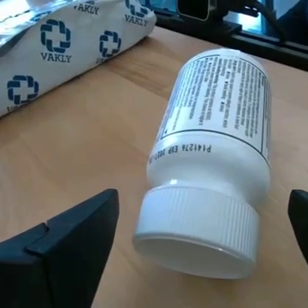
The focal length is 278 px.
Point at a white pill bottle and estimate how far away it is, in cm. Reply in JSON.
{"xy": [213, 162], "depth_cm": 9.5}
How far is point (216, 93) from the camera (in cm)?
11.0
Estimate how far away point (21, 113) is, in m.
0.219
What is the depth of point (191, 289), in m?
0.114
